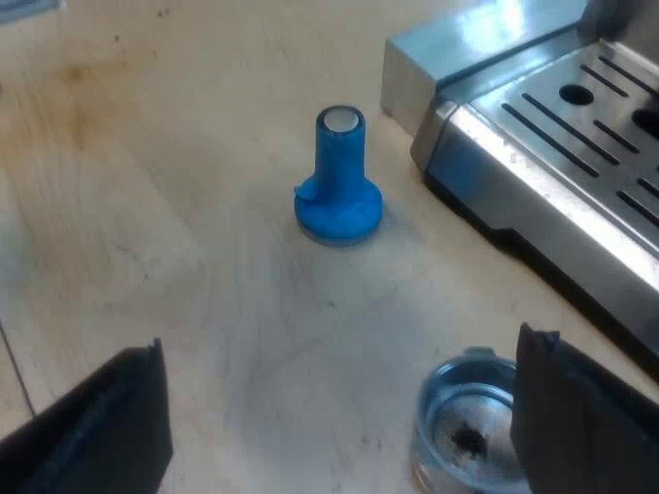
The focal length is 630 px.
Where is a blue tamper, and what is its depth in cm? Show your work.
Pixel: (337, 201)
Endpoints: (338, 106), (338, 244)
Span in the image = 244 - 106 = 138 px
Physical span ~ 7.7 cm
Distance from the camera = focal length * physical span / span in the image = 630 * 7.7 / 138 = 35.2 cm
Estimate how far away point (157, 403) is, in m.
0.101
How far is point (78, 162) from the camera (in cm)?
39.2
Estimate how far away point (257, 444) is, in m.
0.284
